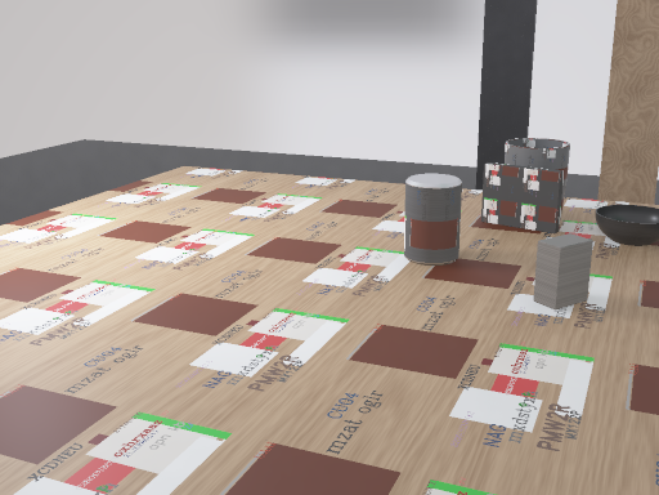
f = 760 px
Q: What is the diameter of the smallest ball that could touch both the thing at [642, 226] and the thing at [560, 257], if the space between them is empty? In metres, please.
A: 0.212 meters
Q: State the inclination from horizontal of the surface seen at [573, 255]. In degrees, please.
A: 90°
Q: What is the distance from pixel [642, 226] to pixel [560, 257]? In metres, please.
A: 0.280 meters
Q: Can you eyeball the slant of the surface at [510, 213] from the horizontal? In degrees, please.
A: 90°
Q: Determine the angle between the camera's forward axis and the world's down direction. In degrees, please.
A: 73°
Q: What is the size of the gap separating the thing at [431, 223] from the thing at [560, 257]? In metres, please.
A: 0.154 meters
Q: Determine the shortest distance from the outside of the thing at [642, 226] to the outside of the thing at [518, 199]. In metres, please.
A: 0.050 meters
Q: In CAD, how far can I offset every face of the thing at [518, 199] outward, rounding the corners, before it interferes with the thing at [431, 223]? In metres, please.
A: 0.171 meters
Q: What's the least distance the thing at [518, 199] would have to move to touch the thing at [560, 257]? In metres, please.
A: 0.254 meters
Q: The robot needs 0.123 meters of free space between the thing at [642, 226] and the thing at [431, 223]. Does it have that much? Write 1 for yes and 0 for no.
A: 1
